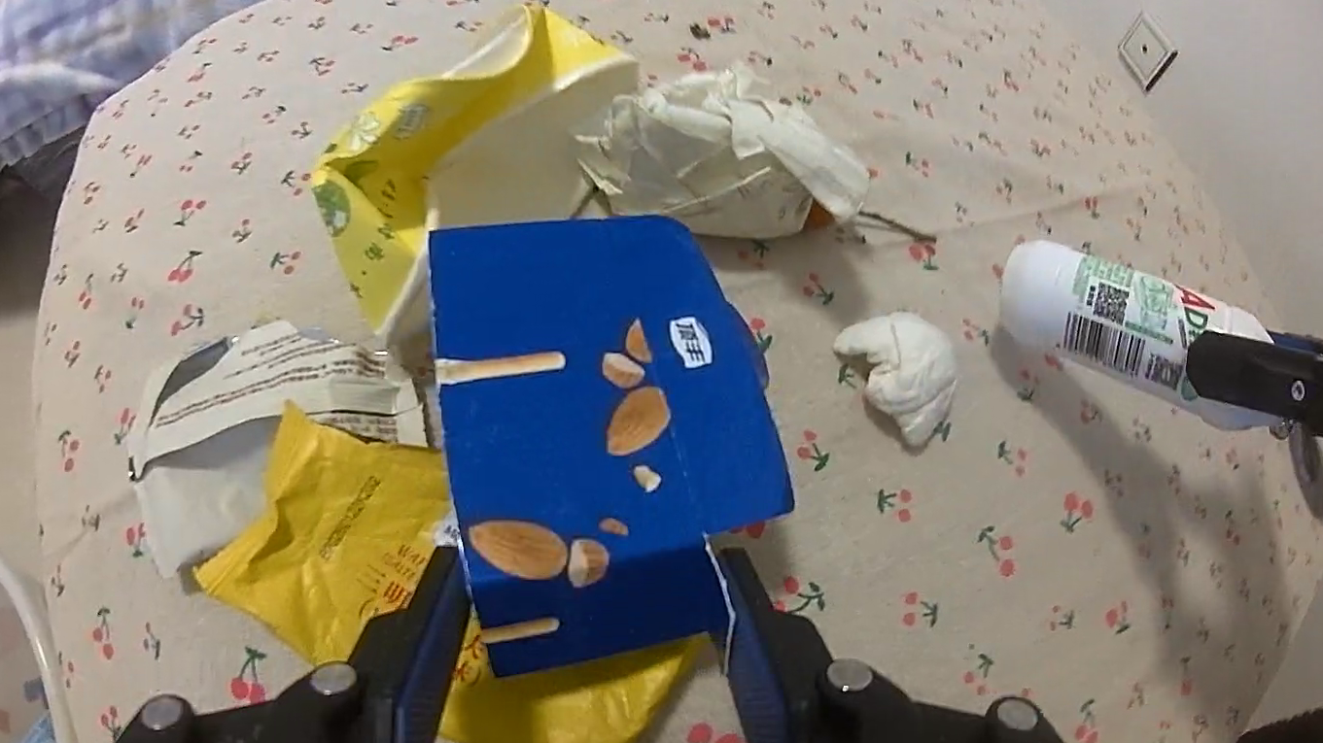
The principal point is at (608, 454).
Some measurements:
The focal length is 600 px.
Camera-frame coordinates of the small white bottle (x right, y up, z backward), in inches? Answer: (5.6, 1.5, -5.7)
